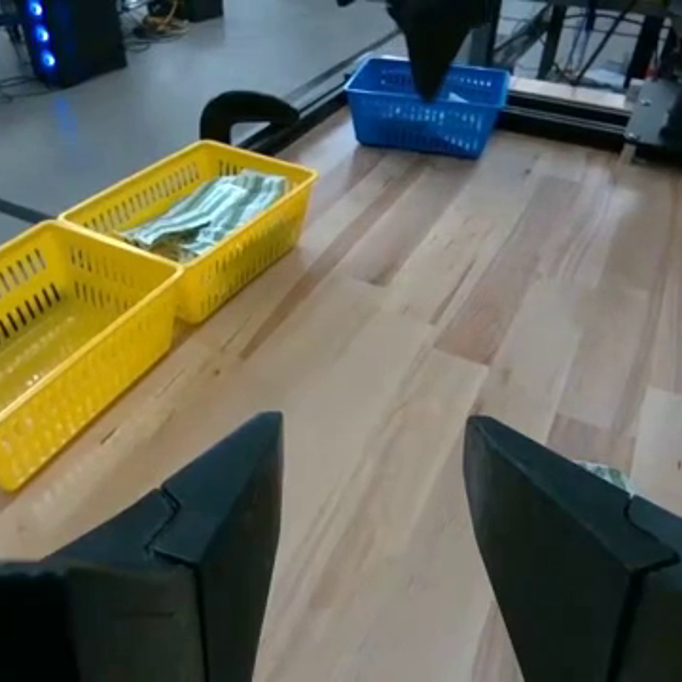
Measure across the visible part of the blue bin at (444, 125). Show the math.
Actual span ≈ 14.3 cm
Opposite edges: (348, 100), (497, 115)
Span in the image = sqrt((497 - 348)^2 + (115 - 100)^2) = 150 px
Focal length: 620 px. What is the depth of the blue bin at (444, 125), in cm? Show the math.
Depth = focal length * actual span / span in the image = 620 * 14.3 / 150 = 59.1 cm
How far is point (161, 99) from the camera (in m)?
3.13
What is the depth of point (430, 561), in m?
0.28
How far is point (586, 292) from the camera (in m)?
0.44
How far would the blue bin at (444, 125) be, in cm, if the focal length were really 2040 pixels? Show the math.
Depth = focal length * actual span / span in the image = 2040 * 14.3 / 150 = 194.5 cm
